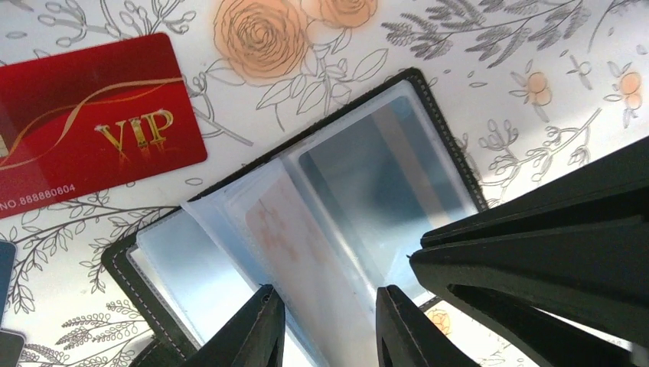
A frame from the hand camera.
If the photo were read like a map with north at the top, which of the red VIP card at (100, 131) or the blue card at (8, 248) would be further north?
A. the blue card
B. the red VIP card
B
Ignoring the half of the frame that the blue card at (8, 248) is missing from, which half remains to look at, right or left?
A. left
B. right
A
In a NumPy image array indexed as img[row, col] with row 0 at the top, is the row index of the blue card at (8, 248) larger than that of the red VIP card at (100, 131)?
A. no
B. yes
B
